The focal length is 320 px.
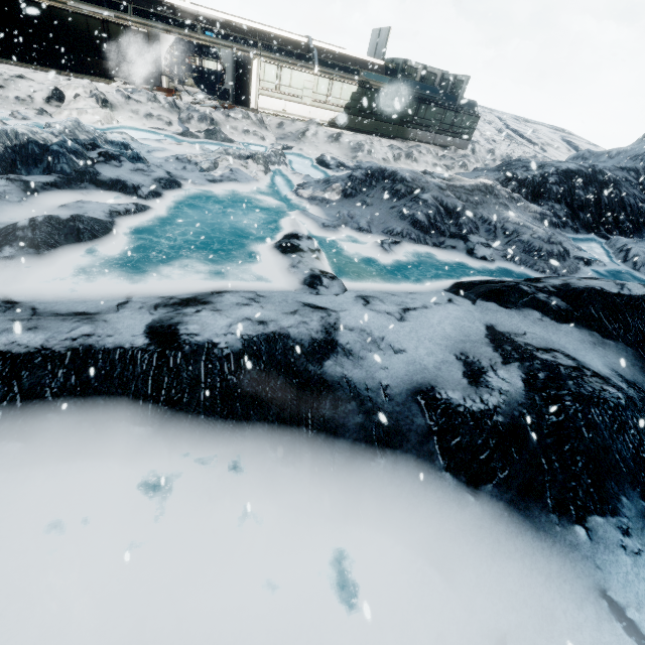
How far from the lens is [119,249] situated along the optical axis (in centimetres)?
680

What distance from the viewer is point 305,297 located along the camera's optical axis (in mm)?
6105

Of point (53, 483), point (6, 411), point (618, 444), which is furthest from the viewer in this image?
point (618, 444)

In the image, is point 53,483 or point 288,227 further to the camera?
point 288,227

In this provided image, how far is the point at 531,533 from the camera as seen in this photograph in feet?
11.5

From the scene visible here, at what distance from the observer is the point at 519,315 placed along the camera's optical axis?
261 inches

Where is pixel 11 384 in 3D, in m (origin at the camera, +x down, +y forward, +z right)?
(0.69, 3.59, -3.46)

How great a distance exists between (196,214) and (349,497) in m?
8.65

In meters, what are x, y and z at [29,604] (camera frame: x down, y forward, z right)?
(2.22, 2.54, -2.31)

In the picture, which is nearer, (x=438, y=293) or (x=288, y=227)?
(x=438, y=293)

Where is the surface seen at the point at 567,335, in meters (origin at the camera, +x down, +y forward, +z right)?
(0.25, 6.27, 4.77)

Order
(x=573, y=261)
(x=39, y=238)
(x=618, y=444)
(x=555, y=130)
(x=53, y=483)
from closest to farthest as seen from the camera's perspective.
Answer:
(x=53, y=483)
(x=618, y=444)
(x=39, y=238)
(x=573, y=261)
(x=555, y=130)

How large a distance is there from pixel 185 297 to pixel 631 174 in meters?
29.8

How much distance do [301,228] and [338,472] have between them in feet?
23.9

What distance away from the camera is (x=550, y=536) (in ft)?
11.5

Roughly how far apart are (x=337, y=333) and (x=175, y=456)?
2.77 metres

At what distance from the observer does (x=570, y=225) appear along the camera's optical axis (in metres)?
16.0

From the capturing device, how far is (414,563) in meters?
3.22

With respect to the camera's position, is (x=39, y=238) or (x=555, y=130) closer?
(x=39, y=238)

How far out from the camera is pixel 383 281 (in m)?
8.03

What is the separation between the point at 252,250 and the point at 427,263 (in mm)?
5136

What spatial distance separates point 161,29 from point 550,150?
44.8 m

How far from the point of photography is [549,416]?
4.38 m
